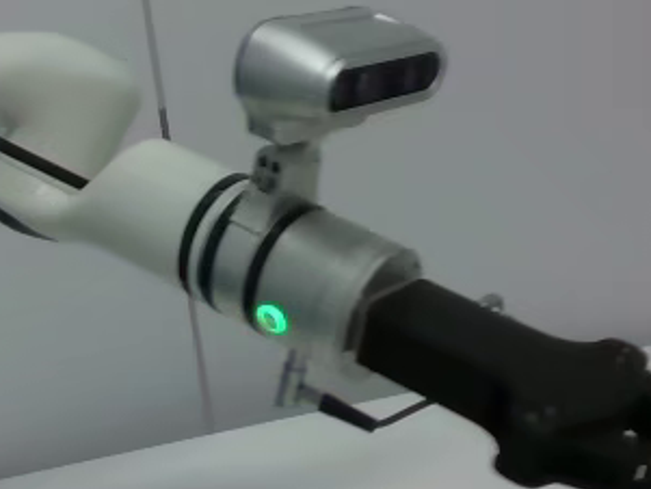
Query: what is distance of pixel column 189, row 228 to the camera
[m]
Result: Approx. 0.562 m
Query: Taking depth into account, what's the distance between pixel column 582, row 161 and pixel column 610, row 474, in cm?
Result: Approx. 45.3 cm
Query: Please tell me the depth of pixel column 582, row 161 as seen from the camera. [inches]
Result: Approx. 36.4 in
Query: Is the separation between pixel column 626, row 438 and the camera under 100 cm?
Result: Yes
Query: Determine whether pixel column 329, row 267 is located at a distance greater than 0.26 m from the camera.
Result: Yes
